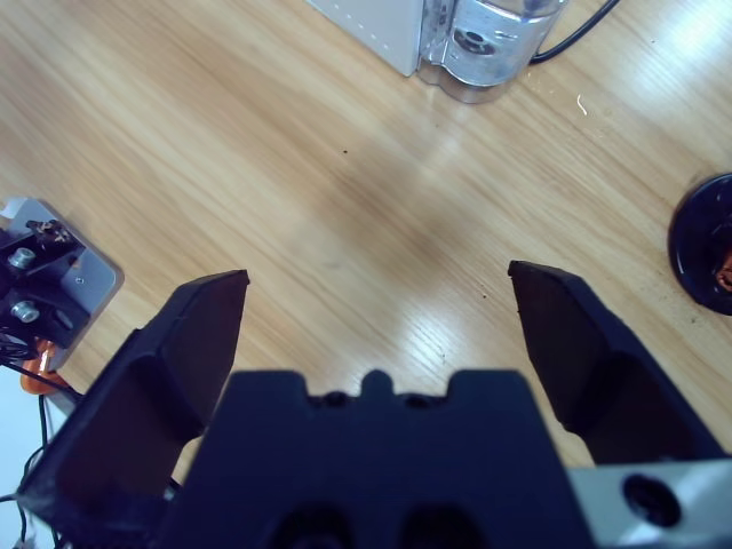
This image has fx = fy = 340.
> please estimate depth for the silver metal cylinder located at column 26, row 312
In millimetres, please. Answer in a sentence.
The camera's distance to the silver metal cylinder located at column 26, row 312 comes out to 251 mm.
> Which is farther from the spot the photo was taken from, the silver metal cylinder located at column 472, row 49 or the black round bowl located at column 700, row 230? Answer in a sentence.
Comparing the black round bowl located at column 700, row 230 and the silver metal cylinder located at column 472, row 49, the more distant object is the black round bowl.
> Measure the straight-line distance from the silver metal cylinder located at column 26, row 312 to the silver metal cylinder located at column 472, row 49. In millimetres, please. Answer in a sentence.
A straight line from the silver metal cylinder located at column 26, row 312 to the silver metal cylinder located at column 472, row 49 would be 371 mm long.
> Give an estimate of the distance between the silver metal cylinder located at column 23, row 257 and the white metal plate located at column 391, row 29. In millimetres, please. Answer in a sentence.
The direct distance between the silver metal cylinder located at column 23, row 257 and the white metal plate located at column 391, row 29 works out to 318 mm.
